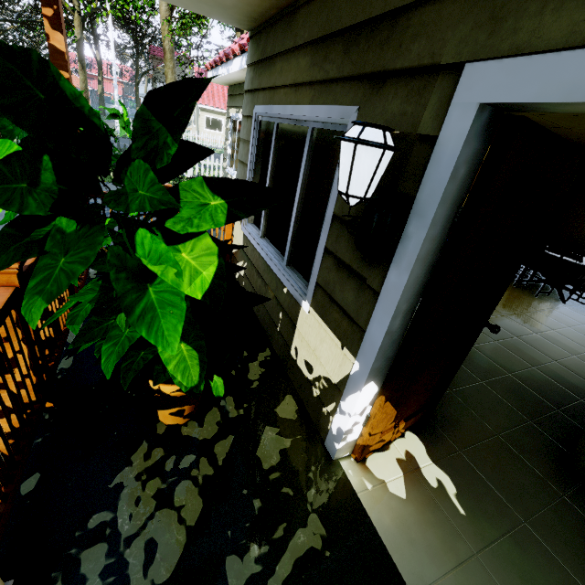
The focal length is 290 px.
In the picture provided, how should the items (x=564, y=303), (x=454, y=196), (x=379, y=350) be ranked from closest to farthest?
1. (x=454, y=196)
2. (x=379, y=350)
3. (x=564, y=303)

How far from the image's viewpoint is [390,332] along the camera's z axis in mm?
1528

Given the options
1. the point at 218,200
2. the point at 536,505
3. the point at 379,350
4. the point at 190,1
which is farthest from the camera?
the point at 190,1

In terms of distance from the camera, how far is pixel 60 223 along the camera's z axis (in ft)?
2.74

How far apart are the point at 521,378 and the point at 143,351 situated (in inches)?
151

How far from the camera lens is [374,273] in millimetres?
1590

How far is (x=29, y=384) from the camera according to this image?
5.63ft

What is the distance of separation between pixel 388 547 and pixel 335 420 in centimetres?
70

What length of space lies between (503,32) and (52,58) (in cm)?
356

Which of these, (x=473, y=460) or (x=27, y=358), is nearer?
(x=27, y=358)

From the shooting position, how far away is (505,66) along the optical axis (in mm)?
964

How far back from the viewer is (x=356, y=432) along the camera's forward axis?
1.96 meters

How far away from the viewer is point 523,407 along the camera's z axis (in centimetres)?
286

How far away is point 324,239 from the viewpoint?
2.01 m

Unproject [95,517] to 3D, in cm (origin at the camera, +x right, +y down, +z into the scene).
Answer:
(-101, 116, 150)

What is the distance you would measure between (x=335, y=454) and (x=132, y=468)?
127 centimetres

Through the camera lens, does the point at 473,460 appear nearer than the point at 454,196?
No

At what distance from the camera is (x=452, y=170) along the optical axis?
3.76 ft

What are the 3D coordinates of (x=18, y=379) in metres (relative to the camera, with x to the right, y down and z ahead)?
(-1.49, 0.48, 1.59)

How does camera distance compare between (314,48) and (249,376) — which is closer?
(314,48)

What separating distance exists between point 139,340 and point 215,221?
37.2 inches

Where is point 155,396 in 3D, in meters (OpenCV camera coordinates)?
(-0.87, 0.66, 1.85)

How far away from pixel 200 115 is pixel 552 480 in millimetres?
36501
